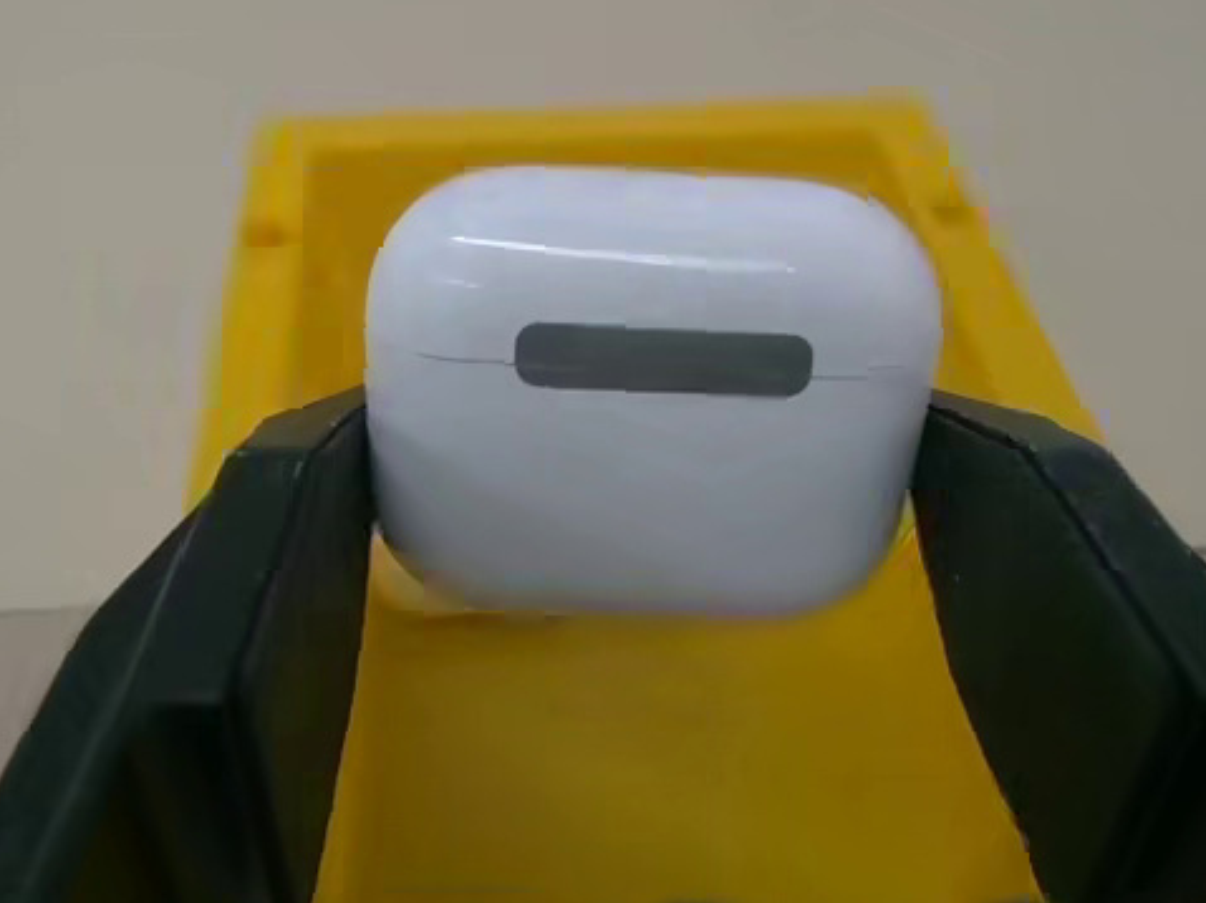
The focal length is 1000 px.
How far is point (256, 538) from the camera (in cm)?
7.0
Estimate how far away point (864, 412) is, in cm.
8.5
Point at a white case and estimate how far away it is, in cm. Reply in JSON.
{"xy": [614, 432], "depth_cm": 8.5}
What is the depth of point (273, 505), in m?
0.07
